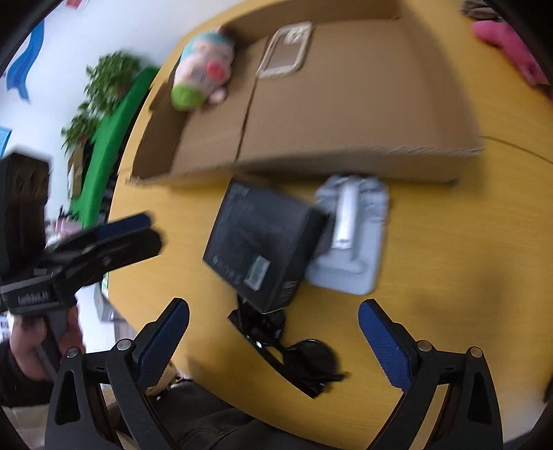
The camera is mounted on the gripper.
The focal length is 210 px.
depth at the box @ column 263, row 242 (centimeters): 17.3
larger camera distance the sunglasses @ column 294, row 350 or the spot at pixel column 405, row 237: sunglasses @ column 294, row 350
the stand @ column 349, row 242 depth (from camera) (centimeters): 17.5
